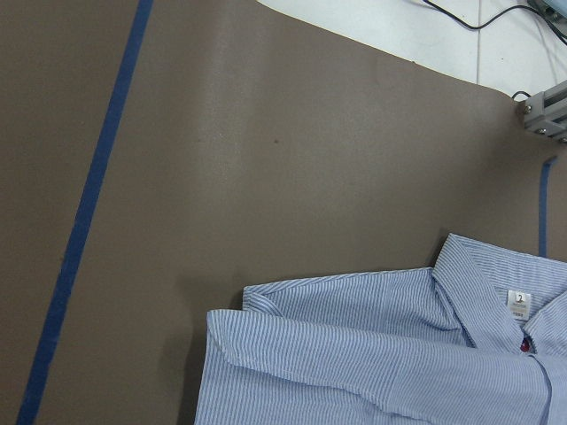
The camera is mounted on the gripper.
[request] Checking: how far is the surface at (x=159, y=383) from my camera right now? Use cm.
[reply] ~26.6 cm
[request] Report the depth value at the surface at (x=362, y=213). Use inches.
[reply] ~13.4 in
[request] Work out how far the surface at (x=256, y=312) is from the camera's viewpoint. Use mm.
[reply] ~277 mm
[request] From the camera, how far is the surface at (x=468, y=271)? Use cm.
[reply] ~35.2 cm
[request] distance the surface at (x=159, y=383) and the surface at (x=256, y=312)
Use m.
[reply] ~0.077 m
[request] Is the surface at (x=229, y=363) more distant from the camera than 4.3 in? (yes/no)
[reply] yes
